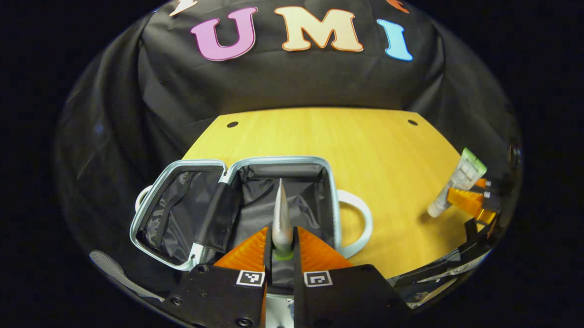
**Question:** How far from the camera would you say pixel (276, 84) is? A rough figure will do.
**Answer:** 0.60 m

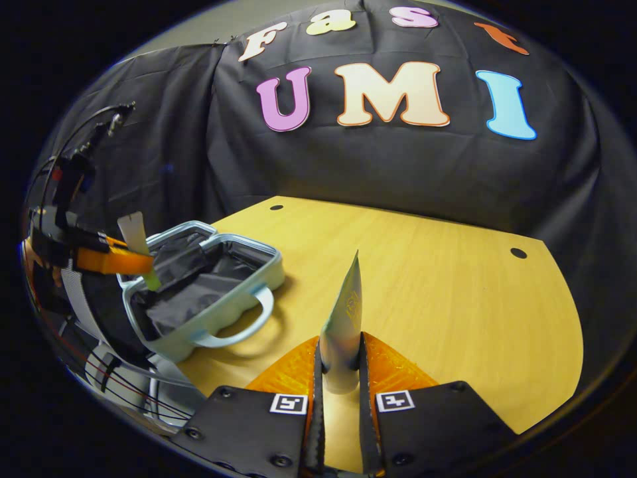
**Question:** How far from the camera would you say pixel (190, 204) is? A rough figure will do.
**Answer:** 0.95 m

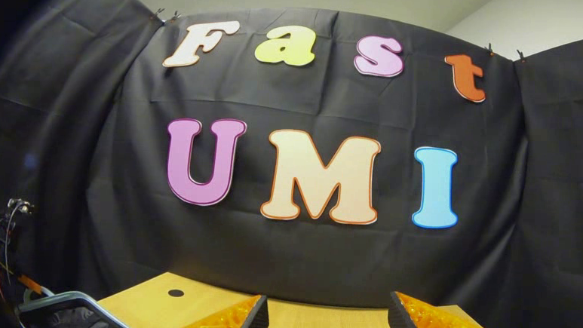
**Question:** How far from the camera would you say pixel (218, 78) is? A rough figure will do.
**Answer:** 0.80 m

